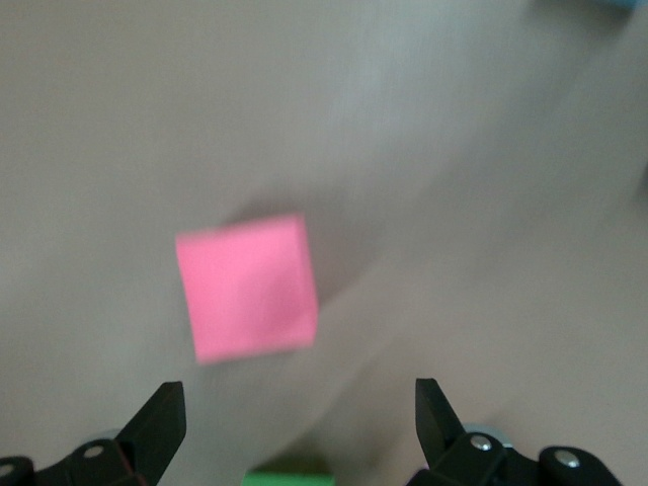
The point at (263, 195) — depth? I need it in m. About 0.244 m.
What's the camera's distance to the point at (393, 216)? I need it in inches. About 9.6 in.
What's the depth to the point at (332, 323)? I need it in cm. About 24.9 cm.
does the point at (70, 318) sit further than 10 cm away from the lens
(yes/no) Yes.
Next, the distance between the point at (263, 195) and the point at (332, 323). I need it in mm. About 91 mm.
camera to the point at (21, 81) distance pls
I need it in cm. About 23.8 cm.
